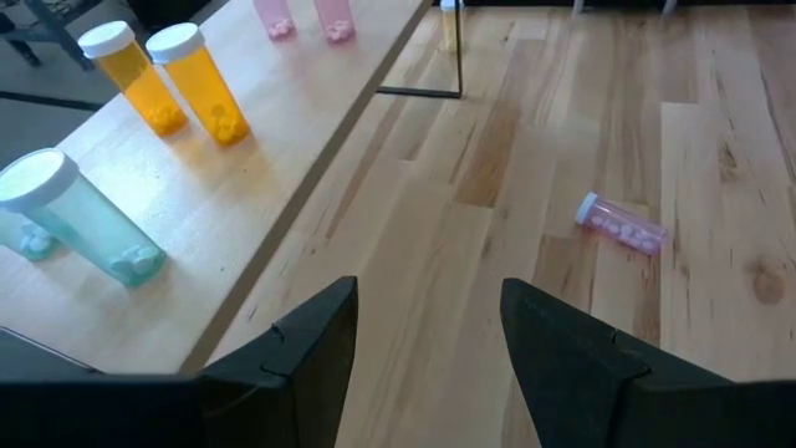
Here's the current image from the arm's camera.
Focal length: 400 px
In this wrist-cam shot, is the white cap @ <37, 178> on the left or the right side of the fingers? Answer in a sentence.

In this image, the white cap @ <37, 178> sits on the gripper's left.

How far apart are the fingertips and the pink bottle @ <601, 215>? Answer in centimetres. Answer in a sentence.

The distance from the fingertips to the pink bottle @ <601, 215> is 26 centimetres.

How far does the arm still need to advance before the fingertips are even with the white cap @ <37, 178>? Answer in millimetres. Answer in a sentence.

Looking down the gripper's axis, the fingertips are behind the white cap @ <37, 178> by 44 millimetres.

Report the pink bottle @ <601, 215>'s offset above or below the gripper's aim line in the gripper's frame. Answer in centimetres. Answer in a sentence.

The up/down move of the end effector in its own frame that lines it up with the pink bottle @ <601, 215> is 5 centimetres down.

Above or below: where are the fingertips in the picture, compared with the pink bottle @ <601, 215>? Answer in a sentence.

The fingertips appear below the pink bottle @ <601, 215> in the picture.

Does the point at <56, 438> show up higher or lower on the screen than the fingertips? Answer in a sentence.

The point at <56, 438> is lower in the shot.

